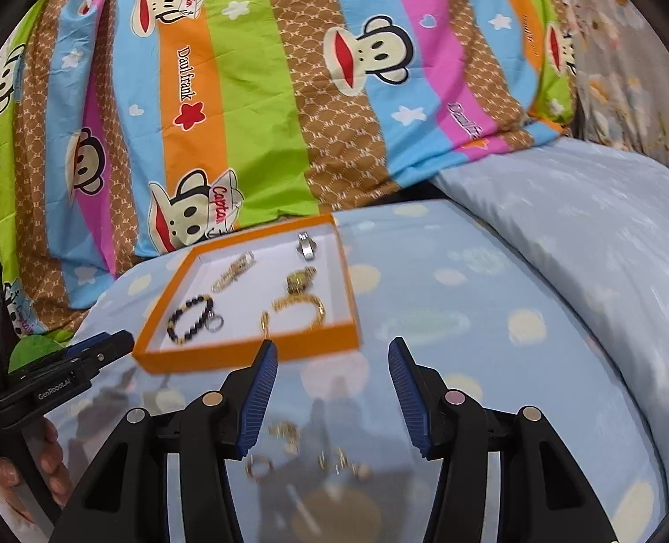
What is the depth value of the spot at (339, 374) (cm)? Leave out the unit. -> 18.4
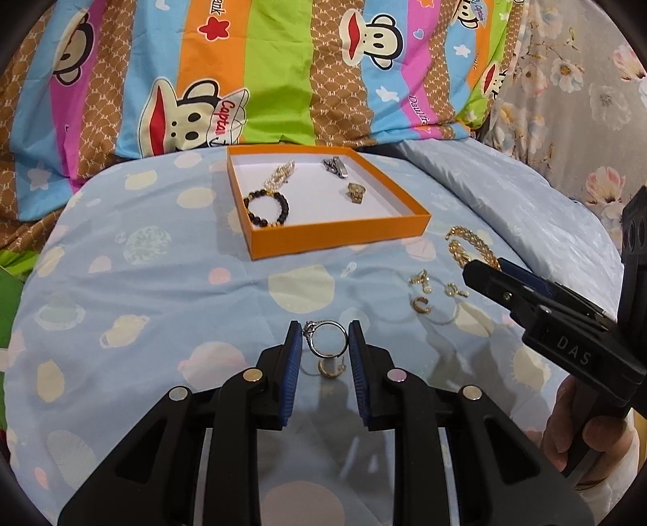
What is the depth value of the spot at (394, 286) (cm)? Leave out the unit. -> 22.0
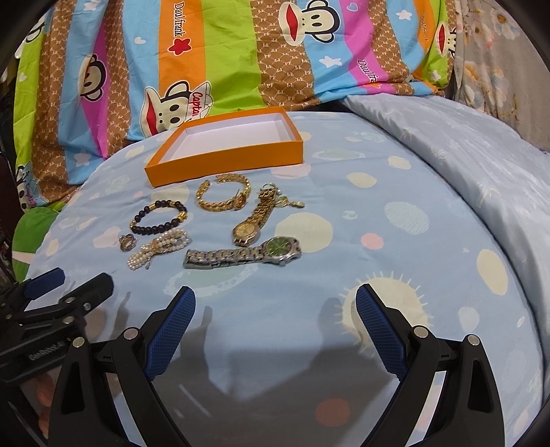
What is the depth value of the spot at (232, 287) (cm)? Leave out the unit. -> 14.5
